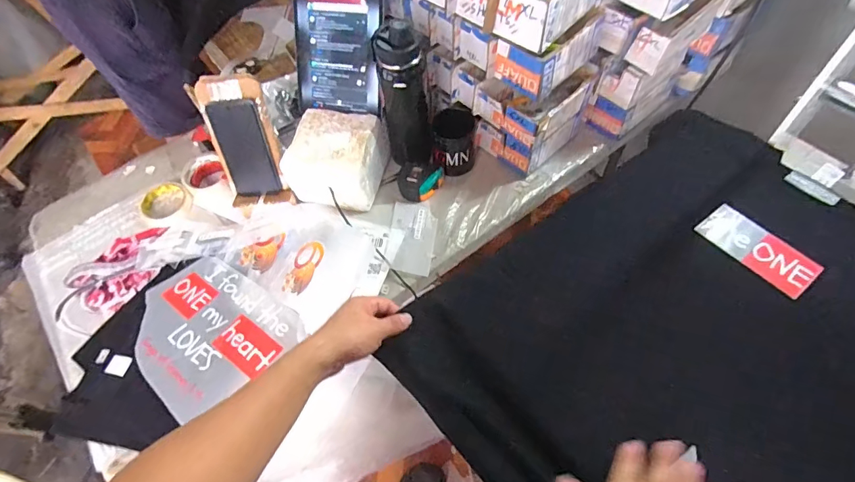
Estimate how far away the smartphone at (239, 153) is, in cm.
75.3
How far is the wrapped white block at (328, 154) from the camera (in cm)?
81.6
